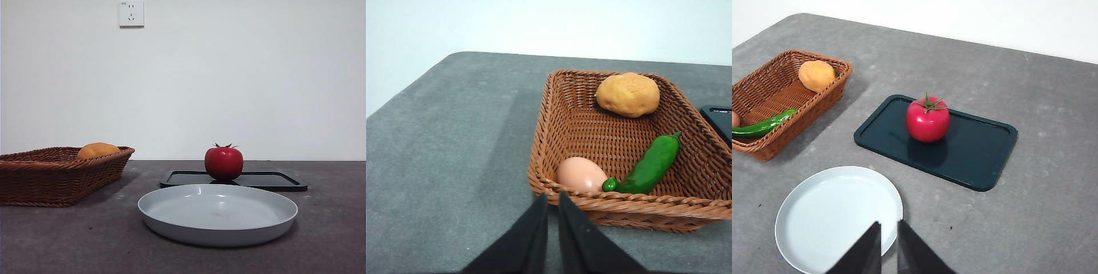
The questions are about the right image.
Query: In this image, is the tomato at 928,120 narrower than 4 inches? True or false?
Result: True
Query: Tell me which of the bench at 1045,226 and the dark tray at 978,151 sits nearer to the lens.
Result: The bench is in front.
Query: Can you estimate how far the dark tray at 978,151 is from the white plate at 811,223, in inches?
Result: My estimate is 11.6 inches.
